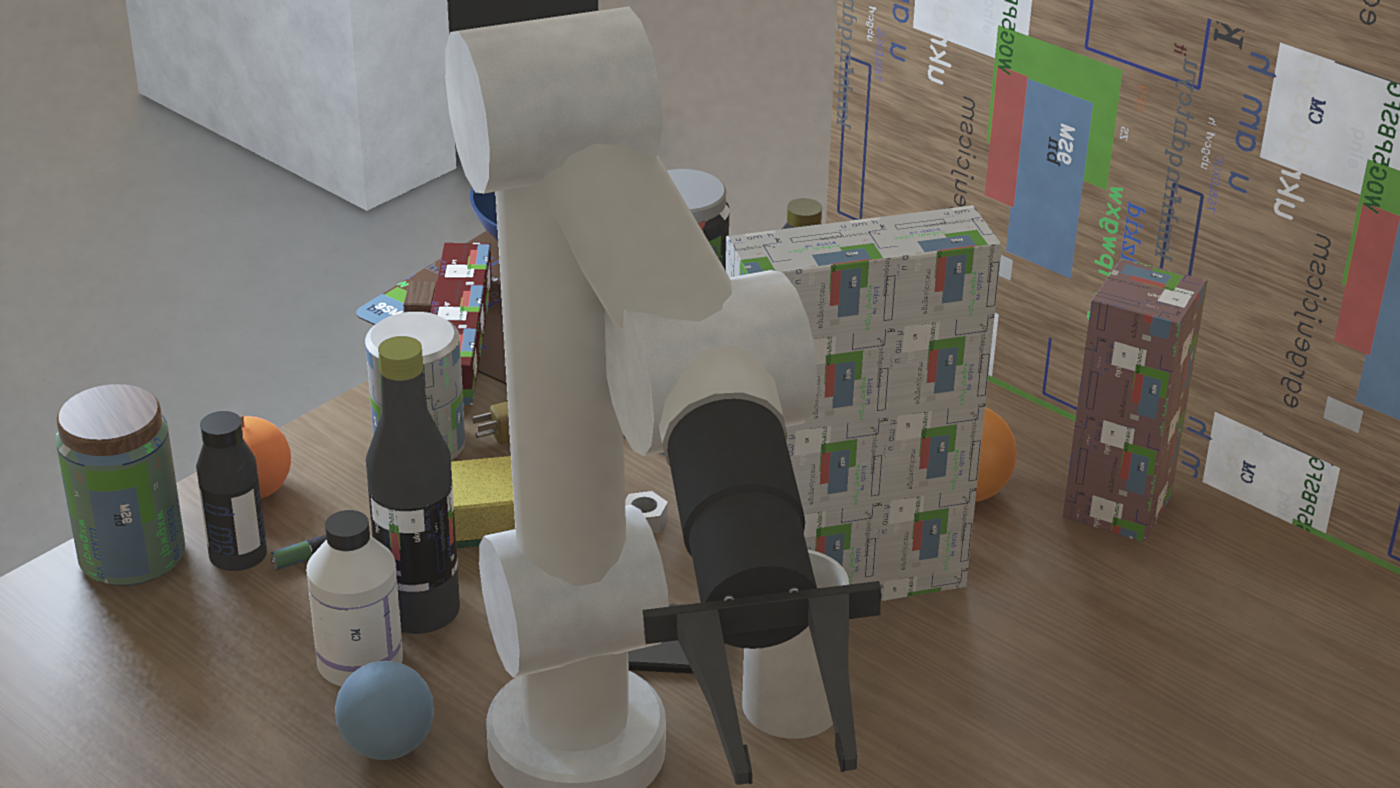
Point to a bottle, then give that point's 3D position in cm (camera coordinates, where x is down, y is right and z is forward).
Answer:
(353,599), at (14.2, -23.9, 153.3)

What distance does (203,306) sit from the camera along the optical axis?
3198 mm

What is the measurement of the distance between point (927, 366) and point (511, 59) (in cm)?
45.7

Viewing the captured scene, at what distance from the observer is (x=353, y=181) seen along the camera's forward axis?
11.203 feet

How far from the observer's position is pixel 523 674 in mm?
1426

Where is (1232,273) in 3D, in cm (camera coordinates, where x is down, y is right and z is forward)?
(-11.0, 48.8, 203.5)

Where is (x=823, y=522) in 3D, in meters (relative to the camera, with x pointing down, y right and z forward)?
(0.093, 0.089, 1.606)

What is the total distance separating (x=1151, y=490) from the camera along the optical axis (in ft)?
5.58

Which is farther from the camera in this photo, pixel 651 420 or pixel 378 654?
pixel 378 654

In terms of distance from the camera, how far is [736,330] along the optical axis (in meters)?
1.26

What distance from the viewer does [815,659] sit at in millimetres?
1504

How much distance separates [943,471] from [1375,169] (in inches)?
21.45

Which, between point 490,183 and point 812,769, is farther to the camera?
point 812,769

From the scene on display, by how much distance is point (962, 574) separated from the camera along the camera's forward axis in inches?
65.80

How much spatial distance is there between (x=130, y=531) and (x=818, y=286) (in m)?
0.55

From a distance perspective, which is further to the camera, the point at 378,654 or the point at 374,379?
the point at 374,379

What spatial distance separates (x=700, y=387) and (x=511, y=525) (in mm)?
502

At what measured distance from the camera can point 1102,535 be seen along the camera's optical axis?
173.5 cm
